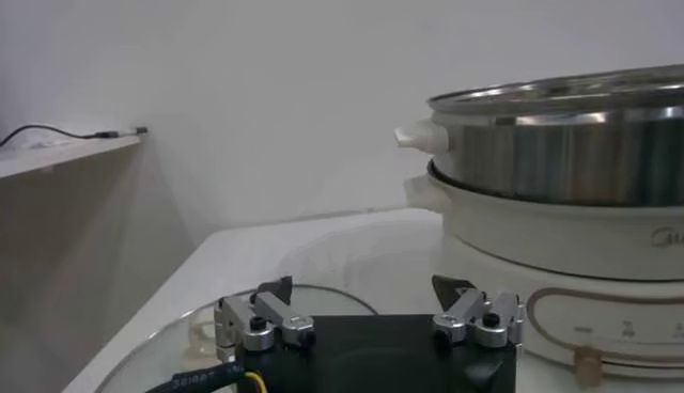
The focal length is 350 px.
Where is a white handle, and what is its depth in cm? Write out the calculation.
Position in the image: (423, 137)
Edge pixels: (394, 136), (448, 136)
Apparent span = 448 − 394 = 54 px
Real span ≈ 4.9 cm
Distance = focal length × real span / apparent span = 350 × 4.9 / 54 = 31.8 cm
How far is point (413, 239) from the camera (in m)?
0.554
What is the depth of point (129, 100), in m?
0.643
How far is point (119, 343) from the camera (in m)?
0.395
